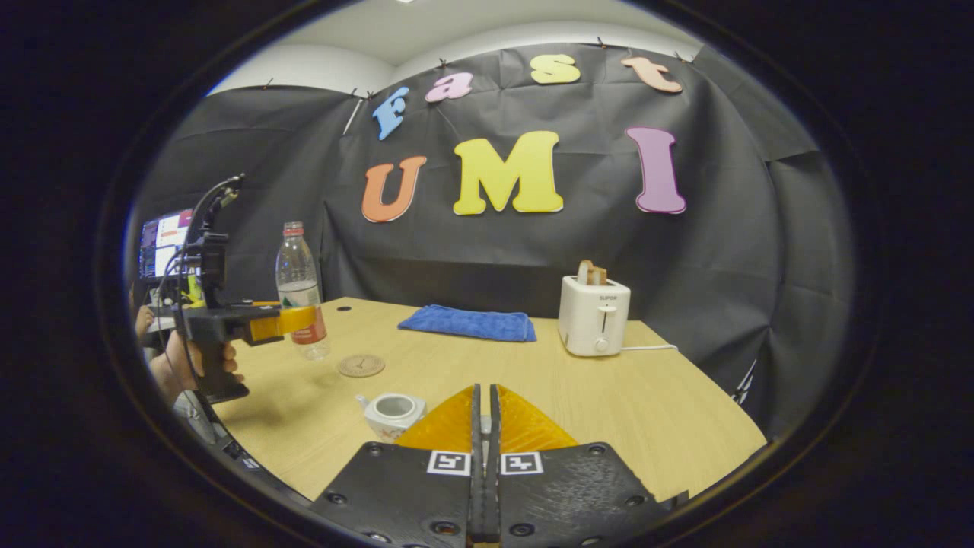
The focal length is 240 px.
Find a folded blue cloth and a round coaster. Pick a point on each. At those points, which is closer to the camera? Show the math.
Folded blue cloth: at (468, 323), depth: about 62.3 cm
Round coaster: at (361, 366), depth: about 37.9 cm
Comparison: 37.9 < 62.3
Closer to the camera: round coaster
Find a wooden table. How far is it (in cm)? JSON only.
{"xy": [624, 411], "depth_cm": 25.6}
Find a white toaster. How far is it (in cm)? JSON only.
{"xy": [595, 326], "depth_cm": 43.1}
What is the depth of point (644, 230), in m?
0.536
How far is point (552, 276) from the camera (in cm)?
67.3
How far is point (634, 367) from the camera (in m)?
0.382
